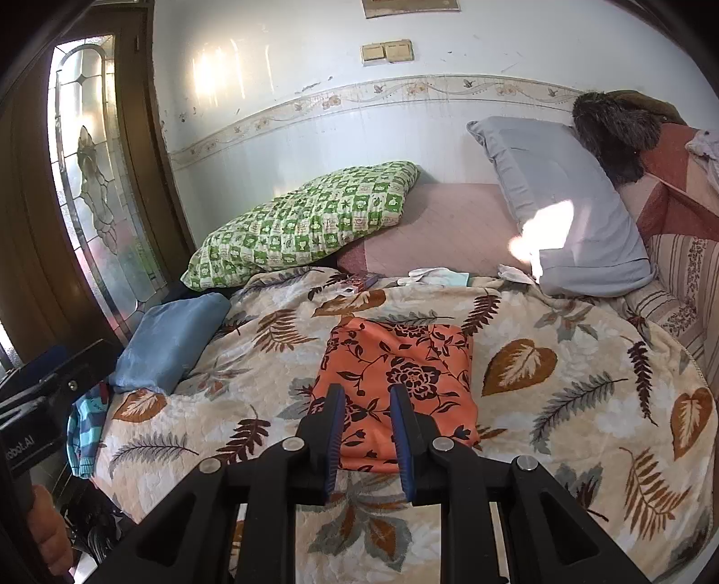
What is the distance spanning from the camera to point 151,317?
603 mm

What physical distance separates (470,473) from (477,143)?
3.163 ft

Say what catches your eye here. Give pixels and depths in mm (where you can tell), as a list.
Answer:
- blue striped garment (86, 427)
- leaf-patterned blanket (562, 383): 356 mm
- folded blue cloth (169, 341): 520 mm

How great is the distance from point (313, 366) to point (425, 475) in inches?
17.59

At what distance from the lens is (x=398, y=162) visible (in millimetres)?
825

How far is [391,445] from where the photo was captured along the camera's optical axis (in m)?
0.289

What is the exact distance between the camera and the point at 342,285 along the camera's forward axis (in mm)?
704

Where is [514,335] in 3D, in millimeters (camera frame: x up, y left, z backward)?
(-79, -303, -479)

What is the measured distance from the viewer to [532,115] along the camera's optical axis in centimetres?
65.0

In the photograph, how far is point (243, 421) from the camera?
385mm

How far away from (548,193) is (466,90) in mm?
471

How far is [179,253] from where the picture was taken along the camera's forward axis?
113.1 cm

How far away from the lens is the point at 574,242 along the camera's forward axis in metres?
0.467

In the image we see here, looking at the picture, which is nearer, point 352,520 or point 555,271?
point 352,520

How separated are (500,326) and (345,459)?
1.286ft

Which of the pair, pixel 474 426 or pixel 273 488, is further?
pixel 474 426

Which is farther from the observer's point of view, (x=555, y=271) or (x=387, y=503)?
(x=555, y=271)

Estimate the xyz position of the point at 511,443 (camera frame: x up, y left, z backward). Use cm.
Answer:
(-20.2, -20.9, -29.7)
